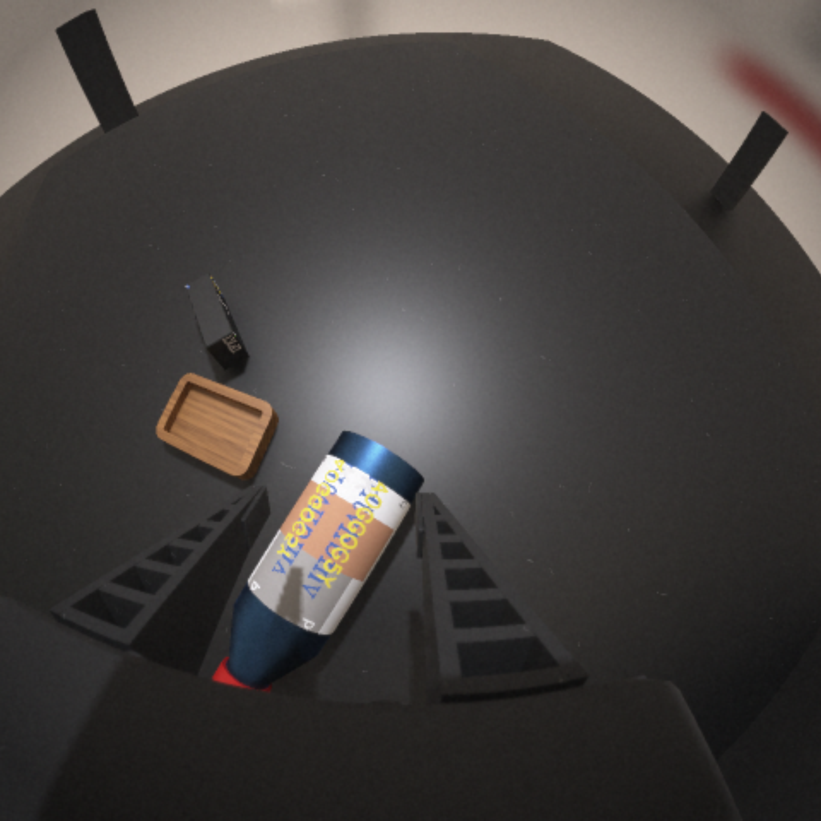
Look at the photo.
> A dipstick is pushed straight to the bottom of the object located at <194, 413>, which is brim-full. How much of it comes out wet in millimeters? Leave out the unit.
8
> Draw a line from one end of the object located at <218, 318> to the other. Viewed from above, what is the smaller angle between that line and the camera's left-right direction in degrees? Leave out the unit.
58
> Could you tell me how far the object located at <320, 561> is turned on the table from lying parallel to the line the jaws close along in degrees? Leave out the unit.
61
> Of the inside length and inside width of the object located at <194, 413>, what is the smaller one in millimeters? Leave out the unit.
37
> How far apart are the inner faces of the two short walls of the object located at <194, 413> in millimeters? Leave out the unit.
64
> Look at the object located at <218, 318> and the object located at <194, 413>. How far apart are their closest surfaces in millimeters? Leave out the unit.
14
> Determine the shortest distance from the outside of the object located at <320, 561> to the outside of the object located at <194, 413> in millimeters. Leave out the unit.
41
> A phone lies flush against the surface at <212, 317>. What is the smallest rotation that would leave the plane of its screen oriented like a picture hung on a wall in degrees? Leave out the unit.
89
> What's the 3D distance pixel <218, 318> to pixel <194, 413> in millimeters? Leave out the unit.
64
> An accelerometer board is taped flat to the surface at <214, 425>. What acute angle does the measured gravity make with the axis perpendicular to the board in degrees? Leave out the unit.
0
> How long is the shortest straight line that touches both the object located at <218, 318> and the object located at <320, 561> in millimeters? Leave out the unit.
96
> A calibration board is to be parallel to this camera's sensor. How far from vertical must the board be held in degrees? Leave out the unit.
70
